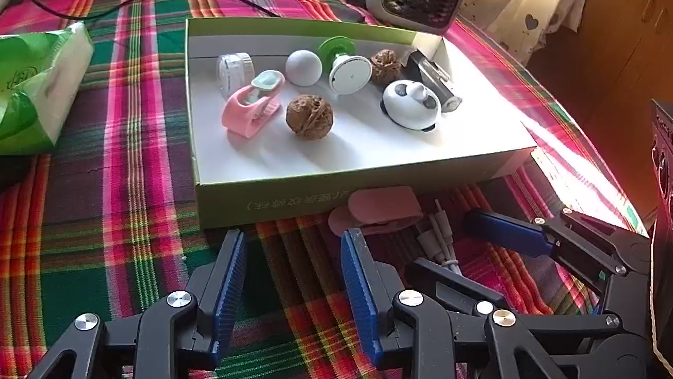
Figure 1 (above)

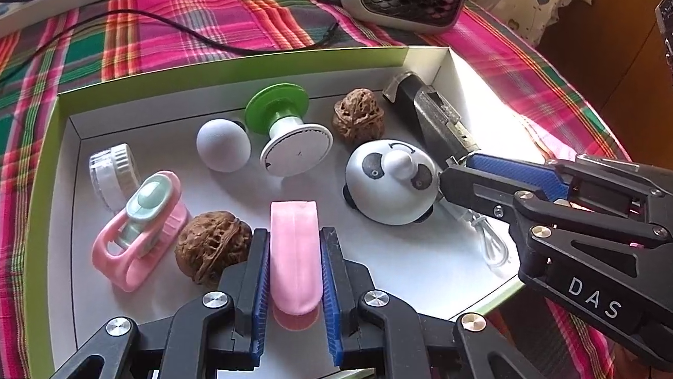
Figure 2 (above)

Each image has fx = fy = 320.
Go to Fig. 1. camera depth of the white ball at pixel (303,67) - 21 centimetres
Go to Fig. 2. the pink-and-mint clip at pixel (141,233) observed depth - 11 centimetres
